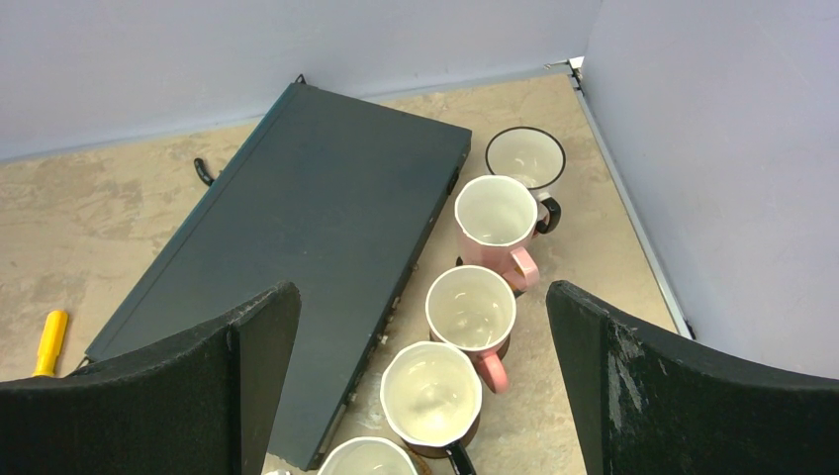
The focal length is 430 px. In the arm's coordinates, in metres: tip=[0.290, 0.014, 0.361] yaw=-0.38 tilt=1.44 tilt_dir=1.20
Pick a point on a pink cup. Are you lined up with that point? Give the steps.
Pink cup: at (497, 212)
Where the gripper would land if lowered straight down: (454, 411)
Offset right in the image ≈ 0.052 m
Offset up in the image ≈ 0.203 m
Image right, in the arm's axes = (cos(yaw), sin(yaw)) = (cos(-0.38), sin(-0.38)) = (0.929, -0.371)
Image up, in the arm's axes = (-sin(yaw), cos(yaw)) = (0.371, 0.929)
Move = offset right × image right + offset up × image up = 0.052 × (0.929, -0.371) + 0.203 × (0.371, 0.929) = (0.124, 0.169) m
New position = tip + move = (0.290, 0.014) + (0.124, 0.169) = (0.414, 0.183) m
Distance to move = √(0.124² + 0.169²) = 0.210 m
Lined up (within 0.02 m)? 0.210 ≥ 0.02, so no
